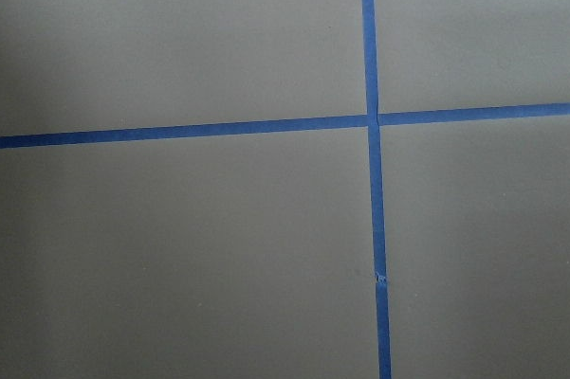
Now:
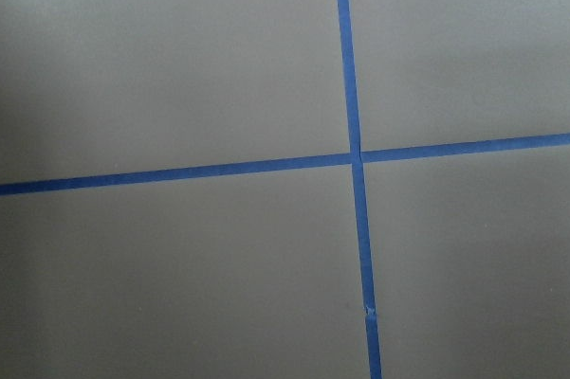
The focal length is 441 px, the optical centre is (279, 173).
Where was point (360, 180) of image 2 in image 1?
[376, 143]
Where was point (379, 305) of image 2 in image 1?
[390, 273]
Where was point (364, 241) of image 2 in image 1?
[378, 206]
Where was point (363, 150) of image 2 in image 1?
[380, 112]
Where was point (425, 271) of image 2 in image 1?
[439, 239]
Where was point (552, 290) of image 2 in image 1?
[568, 262]
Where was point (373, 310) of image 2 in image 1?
[383, 277]
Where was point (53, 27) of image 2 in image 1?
out of view
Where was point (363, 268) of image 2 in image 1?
[375, 235]
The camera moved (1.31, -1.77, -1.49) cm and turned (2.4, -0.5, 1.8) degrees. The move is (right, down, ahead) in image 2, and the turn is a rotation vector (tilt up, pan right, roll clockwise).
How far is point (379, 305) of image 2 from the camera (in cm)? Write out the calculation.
In image 1: (390, 273)
Lens distortion: small
Without the rotation = (390, 273) rotated by (-2.4, 0.5, -1.8) degrees = (399, 289)
Parallax in x = 399 − 379 = 20 px
Pixels from centre = 399 − 279 = 120 px
Depth = (focal length × move right − pixels from centre × move ahead) ÷ parallax = (441 × 1.31 − 120 × (-1.49)) ÷ 20 = (577.71 − (-178.8)) ÷ 20 = 756.51 ÷ 20 = 37.8 cm
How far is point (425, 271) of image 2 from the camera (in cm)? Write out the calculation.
In image 1: (439, 239)
Lens distortion: small
Without the rotation = (439, 239) rotated by (-2.4, 0.5, -1.8) degrees = (447, 253)
Parallax in x = 447 − 425 = 22 px
Pixels from centre = 447 − 279 = 168 px
Depth = (focal length × move right − pixels from centre × move ahead) ÷ parallax = (441 × 1.31 − 168 × (-1.49)) ÷ 22 = (577.71 − (-250.32)) ÷ 22 = 828.03 ÷ 22 = 37.6 cm
